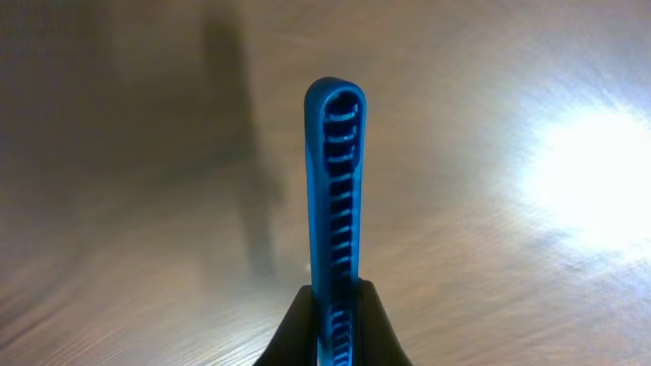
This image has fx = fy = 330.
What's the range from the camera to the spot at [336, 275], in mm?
Estimated at 83 millimetres.
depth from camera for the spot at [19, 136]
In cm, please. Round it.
I'd say 14 centimetres.
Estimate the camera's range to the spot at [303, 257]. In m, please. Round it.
It's roughly 0.15 metres from the lens.
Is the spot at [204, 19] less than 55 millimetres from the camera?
Nope
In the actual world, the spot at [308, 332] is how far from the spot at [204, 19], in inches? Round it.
Roughly 4 inches in a straight line.
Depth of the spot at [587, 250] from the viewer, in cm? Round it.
Roughly 13 centimetres.
